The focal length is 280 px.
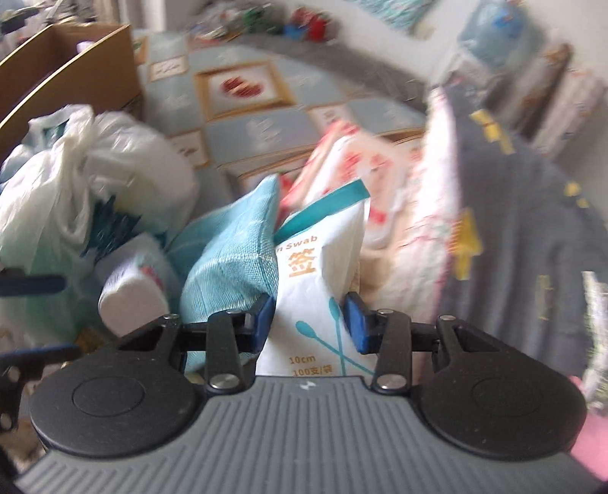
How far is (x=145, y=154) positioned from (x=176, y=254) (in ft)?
0.304

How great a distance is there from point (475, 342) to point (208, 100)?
420mm

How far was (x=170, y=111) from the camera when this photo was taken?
34.5 cm

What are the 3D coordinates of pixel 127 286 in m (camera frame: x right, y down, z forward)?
(-0.119, 0.036, 0.157)

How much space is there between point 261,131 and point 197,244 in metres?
0.190

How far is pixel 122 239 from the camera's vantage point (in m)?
0.186

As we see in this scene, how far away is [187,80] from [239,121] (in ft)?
0.462

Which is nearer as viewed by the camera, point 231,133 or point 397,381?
point 397,381

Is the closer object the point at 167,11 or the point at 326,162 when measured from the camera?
the point at 326,162

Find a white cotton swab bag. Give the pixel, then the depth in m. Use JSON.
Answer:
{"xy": [316, 288], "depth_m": 0.122}

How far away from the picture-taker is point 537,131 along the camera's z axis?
1.150m

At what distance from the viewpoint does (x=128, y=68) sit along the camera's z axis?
0.285m

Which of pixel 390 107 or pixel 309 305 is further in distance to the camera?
pixel 390 107

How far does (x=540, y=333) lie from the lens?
9.62 inches

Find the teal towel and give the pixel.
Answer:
(231, 262)

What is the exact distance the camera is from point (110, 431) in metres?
0.034

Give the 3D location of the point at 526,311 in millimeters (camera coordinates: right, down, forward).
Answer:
(255, 93, 251)

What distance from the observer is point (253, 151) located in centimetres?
33.8

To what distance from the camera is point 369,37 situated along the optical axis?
1402 millimetres
